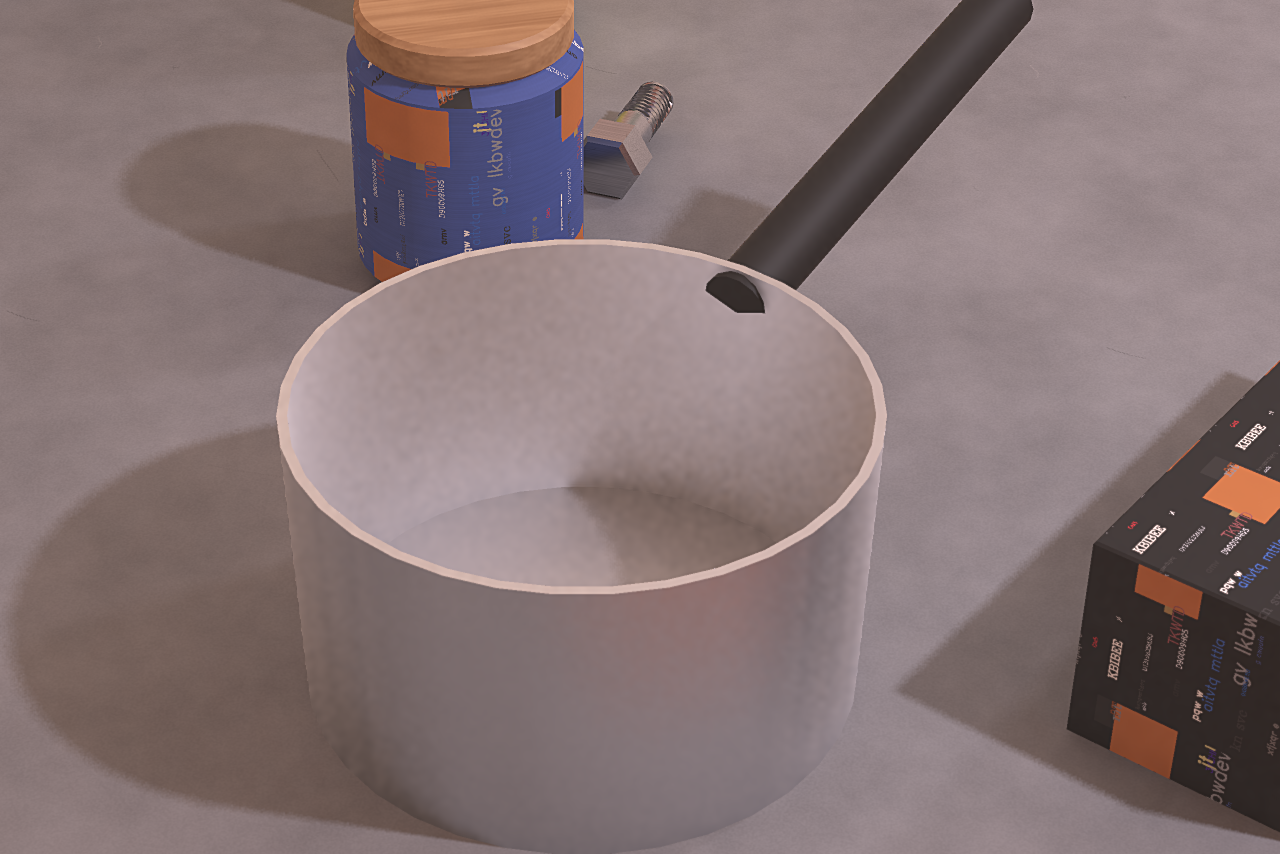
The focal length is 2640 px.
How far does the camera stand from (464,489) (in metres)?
0.843

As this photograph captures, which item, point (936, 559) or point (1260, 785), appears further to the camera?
point (936, 559)

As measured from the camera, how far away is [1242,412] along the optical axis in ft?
2.554

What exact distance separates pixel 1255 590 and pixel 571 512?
0.757 feet

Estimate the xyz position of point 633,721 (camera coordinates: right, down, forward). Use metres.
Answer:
(-0.002, 0.078, 0.698)

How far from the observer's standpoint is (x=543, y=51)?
0.897m

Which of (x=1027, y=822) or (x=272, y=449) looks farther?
(x=272, y=449)

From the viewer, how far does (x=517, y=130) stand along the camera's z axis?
2.960ft

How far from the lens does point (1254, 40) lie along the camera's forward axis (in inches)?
44.08

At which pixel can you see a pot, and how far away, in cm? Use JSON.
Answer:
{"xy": [603, 482], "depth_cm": 85.4}

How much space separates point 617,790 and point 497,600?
2.89 inches

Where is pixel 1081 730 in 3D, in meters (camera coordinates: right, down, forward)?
(0.128, 0.088, 0.766)

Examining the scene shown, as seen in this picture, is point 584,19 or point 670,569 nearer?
point 670,569

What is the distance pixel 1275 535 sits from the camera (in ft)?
2.399

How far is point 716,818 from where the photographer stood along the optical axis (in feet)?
2.402

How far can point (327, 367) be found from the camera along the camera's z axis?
2.527 feet

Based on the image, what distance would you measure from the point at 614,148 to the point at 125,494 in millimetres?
245

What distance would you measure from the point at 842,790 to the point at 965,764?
38 mm
